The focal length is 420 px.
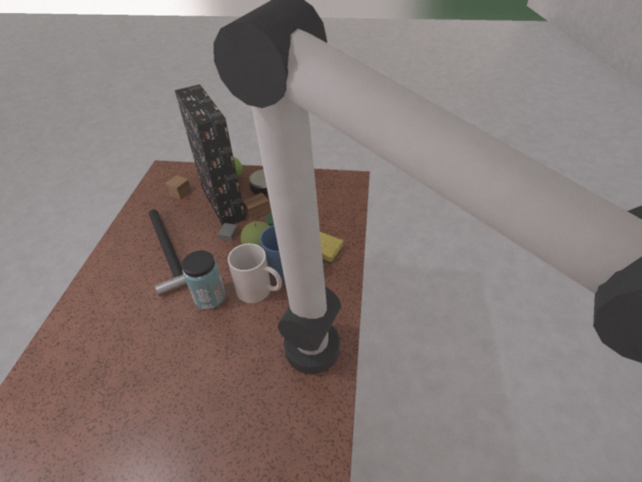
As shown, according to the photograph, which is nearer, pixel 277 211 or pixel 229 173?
pixel 277 211

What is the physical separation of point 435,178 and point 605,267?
0.139 meters

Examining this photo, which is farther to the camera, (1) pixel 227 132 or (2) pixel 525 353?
(2) pixel 525 353

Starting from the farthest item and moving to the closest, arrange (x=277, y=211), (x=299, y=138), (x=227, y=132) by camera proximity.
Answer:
(x=227, y=132) > (x=277, y=211) > (x=299, y=138)

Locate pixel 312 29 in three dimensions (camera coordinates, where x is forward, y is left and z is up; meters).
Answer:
(0.423, 0.008, 0.212)

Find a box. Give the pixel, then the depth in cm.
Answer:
(212, 153), 93.7 cm

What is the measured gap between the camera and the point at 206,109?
0.926 metres

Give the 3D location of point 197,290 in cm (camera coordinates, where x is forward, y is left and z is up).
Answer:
(85.8, 25.1, -10.1)

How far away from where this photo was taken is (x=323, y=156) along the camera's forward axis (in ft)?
9.512

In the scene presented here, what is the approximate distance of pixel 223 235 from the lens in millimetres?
1045

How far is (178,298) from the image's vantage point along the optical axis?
933 millimetres

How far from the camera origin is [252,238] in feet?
3.182

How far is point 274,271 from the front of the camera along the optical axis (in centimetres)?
86.5

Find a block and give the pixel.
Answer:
[256,206]

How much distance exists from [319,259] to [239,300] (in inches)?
14.02

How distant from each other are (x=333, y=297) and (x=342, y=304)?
0.552ft

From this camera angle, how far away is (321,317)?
2.355 ft

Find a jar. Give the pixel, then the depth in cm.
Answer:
(203, 279), 83.8 cm

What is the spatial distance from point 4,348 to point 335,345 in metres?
1.832

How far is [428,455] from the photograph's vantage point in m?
1.535
